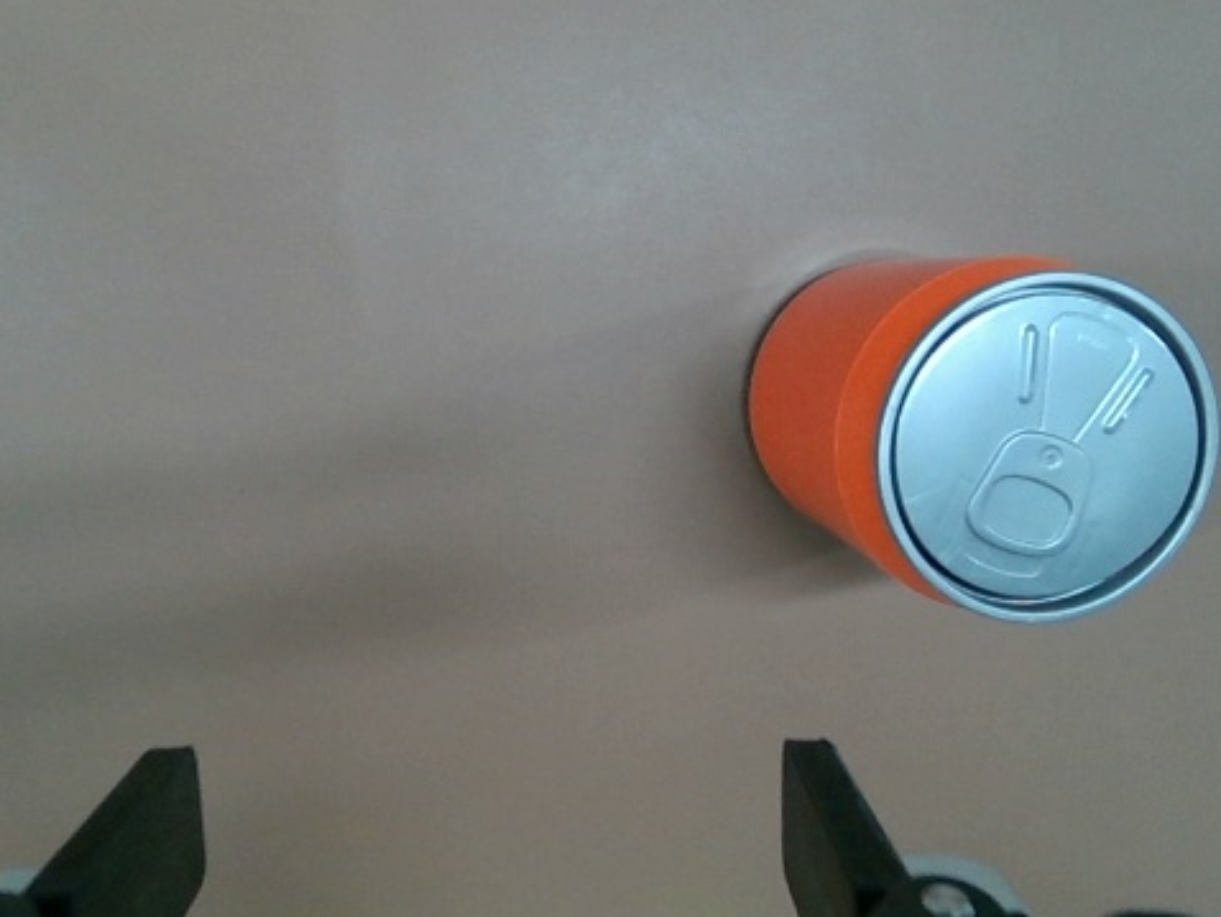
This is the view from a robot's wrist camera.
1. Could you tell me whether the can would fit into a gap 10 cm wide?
nope
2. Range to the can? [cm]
45.2 cm
